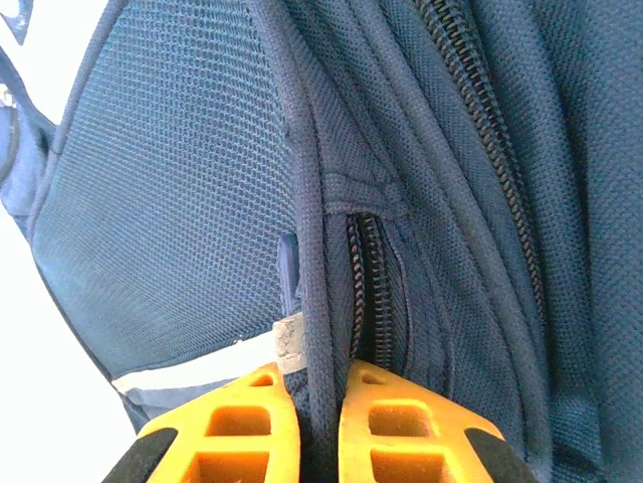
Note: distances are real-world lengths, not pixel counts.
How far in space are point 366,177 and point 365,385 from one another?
4.1cm

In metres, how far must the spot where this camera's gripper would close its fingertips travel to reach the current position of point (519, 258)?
0.056

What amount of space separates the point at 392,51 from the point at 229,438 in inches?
3.04

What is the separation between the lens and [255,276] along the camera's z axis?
9.5 centimetres

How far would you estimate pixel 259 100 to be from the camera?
0.079m

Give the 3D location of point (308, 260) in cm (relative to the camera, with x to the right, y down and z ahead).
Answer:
(-0.2, 0.4, 7.2)

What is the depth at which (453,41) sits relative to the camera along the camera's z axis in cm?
8.5

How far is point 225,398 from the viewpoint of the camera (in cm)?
7.2

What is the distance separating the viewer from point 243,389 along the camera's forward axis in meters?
0.076

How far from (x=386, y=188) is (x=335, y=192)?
0.015 metres

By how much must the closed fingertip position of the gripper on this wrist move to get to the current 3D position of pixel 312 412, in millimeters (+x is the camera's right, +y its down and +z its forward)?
(-2, -3, -24)

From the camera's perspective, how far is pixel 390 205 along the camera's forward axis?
0.280ft

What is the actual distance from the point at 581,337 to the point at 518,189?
41mm

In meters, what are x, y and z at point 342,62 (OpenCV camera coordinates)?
(0.005, -0.037, 0.083)

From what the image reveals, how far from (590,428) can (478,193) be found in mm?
69

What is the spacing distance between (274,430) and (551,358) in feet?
0.267

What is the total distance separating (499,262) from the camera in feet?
0.293

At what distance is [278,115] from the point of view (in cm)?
7.6

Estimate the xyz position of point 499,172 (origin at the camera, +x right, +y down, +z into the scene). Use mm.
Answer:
(42, -15, 91)

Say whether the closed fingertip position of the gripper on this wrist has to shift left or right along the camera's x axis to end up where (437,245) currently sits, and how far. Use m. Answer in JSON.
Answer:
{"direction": "right", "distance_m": 0.026}

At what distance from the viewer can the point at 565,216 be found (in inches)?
3.58
